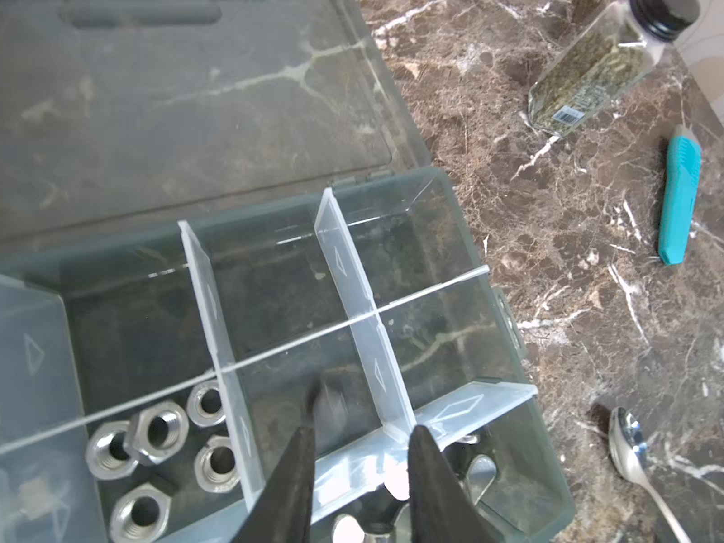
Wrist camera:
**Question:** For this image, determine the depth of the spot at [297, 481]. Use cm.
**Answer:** 7.1

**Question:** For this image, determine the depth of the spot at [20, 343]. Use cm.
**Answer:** 12.4

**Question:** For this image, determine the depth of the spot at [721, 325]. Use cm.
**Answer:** 29.5

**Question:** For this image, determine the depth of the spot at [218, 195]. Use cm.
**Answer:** 19.8

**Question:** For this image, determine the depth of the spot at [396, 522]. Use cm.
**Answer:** 17.0

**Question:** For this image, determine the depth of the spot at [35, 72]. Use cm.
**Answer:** 18.6

